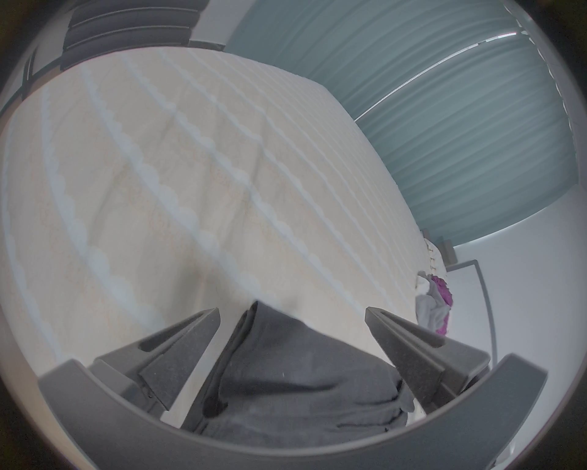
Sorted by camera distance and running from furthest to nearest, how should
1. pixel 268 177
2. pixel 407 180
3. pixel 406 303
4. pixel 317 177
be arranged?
pixel 407 180, pixel 406 303, pixel 317 177, pixel 268 177

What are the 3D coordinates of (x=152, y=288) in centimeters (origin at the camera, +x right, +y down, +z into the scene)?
(-10.4, 3.9, 9.0)

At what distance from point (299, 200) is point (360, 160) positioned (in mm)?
463

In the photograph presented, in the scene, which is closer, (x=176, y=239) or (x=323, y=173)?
(x=176, y=239)

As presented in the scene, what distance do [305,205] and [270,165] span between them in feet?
0.251

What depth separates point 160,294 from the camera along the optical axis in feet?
0.303

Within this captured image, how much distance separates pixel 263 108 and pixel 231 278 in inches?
12.22

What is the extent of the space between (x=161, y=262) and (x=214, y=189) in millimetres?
85

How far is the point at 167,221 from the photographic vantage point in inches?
4.38

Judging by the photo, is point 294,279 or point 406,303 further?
point 406,303

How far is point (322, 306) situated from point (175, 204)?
0.640ft

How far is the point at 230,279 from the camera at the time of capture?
13.3 centimetres

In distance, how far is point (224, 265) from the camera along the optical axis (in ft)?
0.439

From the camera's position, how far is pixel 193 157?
0.466 ft

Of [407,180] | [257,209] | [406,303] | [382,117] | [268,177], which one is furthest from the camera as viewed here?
[407,180]

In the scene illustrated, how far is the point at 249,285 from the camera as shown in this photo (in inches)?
5.59

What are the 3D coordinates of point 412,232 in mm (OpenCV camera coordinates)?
(706, -19, 804)

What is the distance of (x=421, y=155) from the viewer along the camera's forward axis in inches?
40.62

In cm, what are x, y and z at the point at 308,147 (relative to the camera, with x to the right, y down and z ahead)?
(3.2, -18.3, 30.3)

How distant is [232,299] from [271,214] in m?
0.103

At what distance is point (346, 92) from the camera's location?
96.9 cm

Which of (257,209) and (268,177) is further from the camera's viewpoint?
(268,177)

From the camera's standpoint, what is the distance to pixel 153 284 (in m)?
0.091
